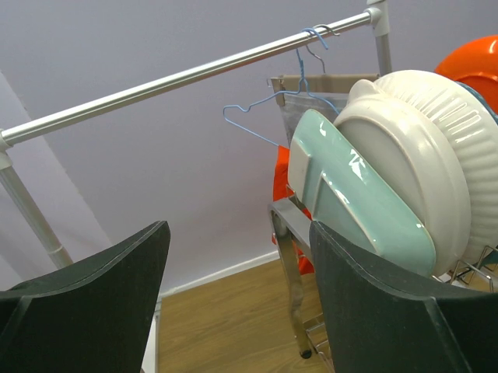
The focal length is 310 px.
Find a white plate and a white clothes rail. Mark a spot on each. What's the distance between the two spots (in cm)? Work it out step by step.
White plate: at (405, 148), depth ≈ 23.2 cm
White clothes rail: at (374, 15), depth ≈ 47.2 cm
Offset in the image plane ≈ 25.2 cm
Depth offset = 47.2 - 23.2 = 24.0 cm
Straight-line distance = √(offset in the image plane² + depth offset²) = √(25.2² + 24.0²) = 34.8 cm
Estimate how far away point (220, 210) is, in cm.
80.9
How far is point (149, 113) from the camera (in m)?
0.664
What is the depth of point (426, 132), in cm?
22.7
